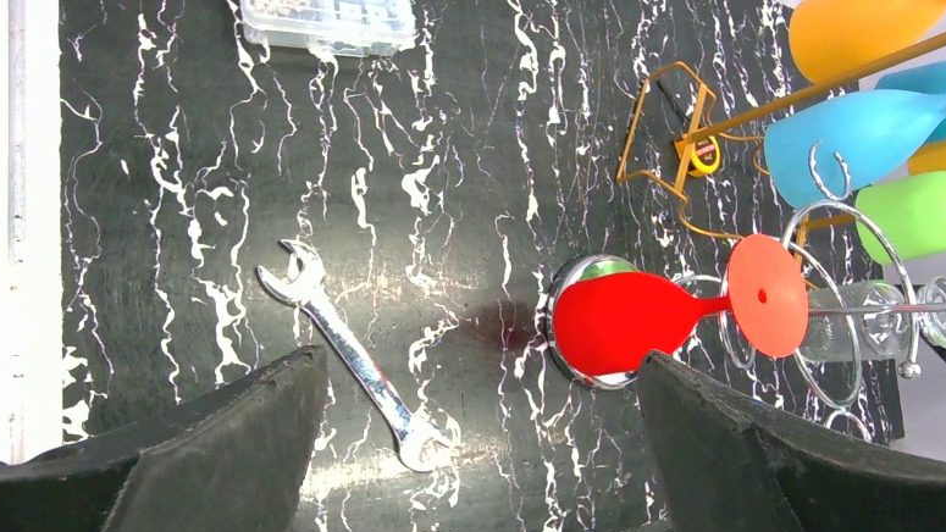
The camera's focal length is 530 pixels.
1. which way to nudge the arm for the steel wrench @ (302, 293), left or right
Answer in JSON.
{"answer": "left"}
2. How far does the camera sit from the steel wrench @ (302, 293), in m? Answer in JSON.
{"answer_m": 0.416}
